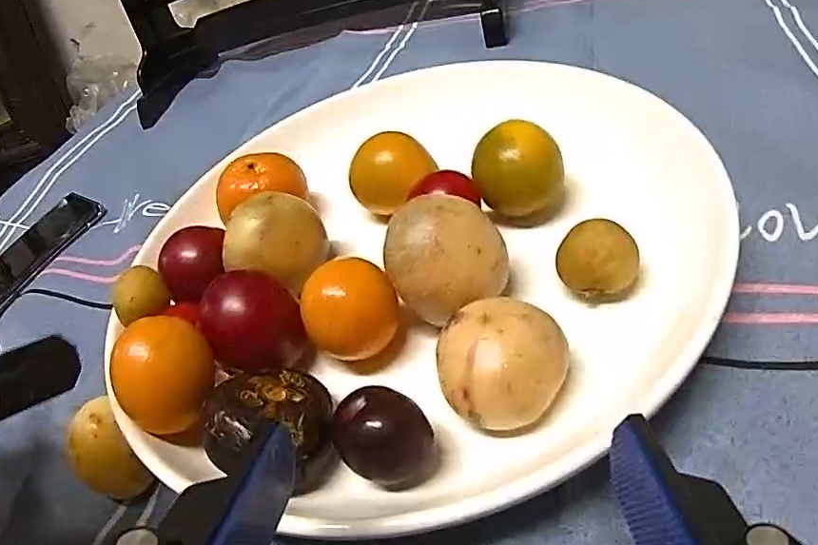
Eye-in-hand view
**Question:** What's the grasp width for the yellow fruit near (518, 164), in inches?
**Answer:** I'd put it at 1.4 inches.

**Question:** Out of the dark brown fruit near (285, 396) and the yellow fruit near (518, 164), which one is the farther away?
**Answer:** The yellow fruit, it's more distant.

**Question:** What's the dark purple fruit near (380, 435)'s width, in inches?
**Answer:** roughly 1.2 inches

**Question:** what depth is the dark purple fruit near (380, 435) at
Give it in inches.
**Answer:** Depth: 5.9 inches.

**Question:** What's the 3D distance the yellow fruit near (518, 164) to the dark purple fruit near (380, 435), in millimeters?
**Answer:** It's about 121 millimeters.

